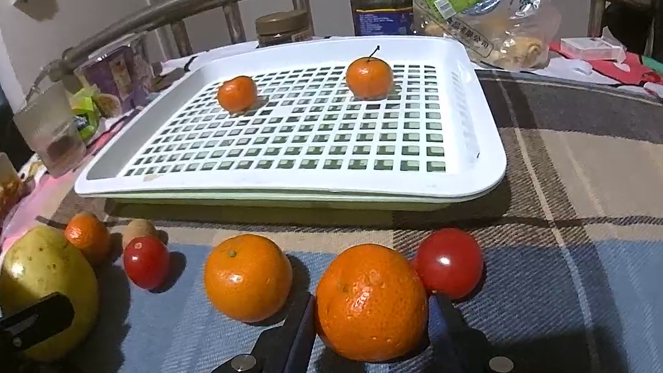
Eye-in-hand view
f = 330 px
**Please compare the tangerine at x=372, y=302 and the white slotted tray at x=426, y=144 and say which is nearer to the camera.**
The tangerine is nearer the lens.

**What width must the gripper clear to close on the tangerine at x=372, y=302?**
Something like 1.5 inches.

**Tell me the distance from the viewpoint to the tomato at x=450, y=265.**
The depth is 5.1 inches.

